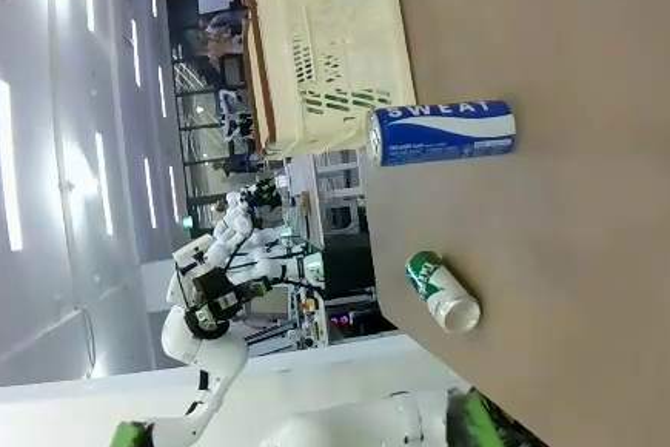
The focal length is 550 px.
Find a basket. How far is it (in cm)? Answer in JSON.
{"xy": [328, 14], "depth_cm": 68.7}
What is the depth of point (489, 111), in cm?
46.5
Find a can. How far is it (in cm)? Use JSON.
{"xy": [424, 133], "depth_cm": 46.0}
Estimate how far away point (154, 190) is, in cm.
572.6
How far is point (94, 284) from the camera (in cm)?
438.5
